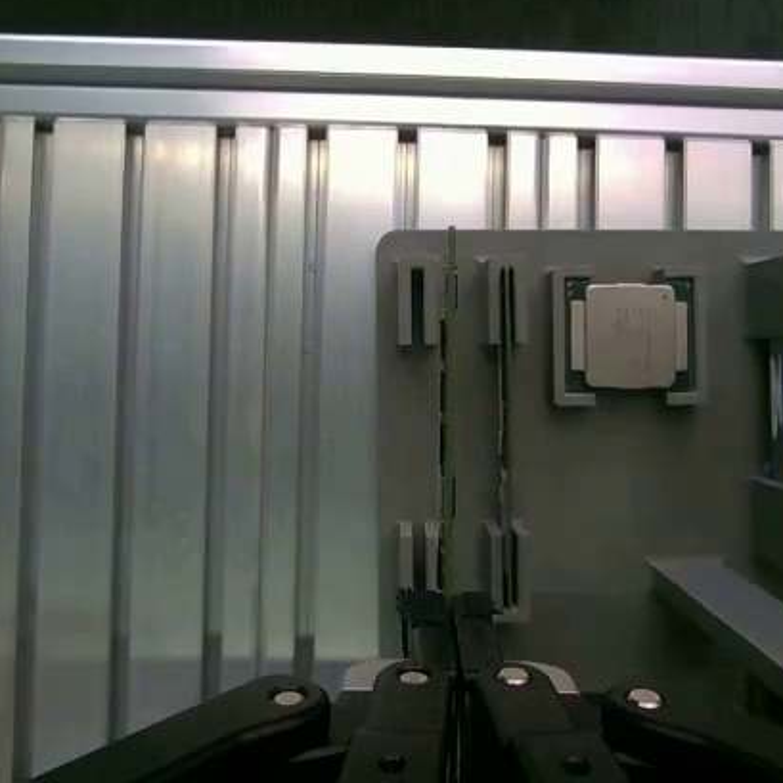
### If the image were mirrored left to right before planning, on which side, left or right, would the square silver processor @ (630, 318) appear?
left

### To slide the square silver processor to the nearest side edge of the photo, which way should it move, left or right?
right

